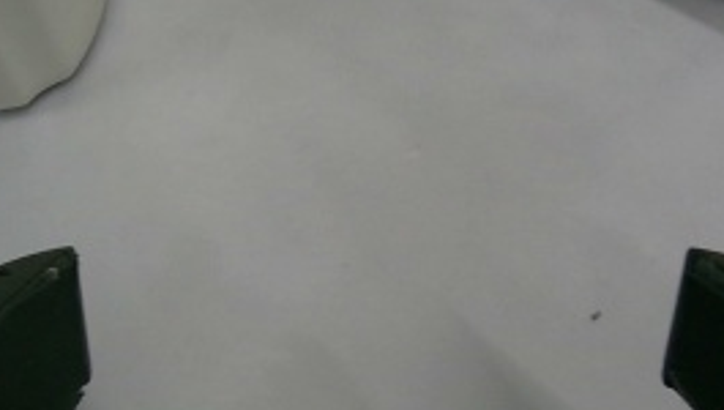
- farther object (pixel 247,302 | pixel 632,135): pixel 632,135
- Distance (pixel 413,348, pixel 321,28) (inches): 4.1
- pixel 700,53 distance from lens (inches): 7.2
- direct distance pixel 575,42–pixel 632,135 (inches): 1.4
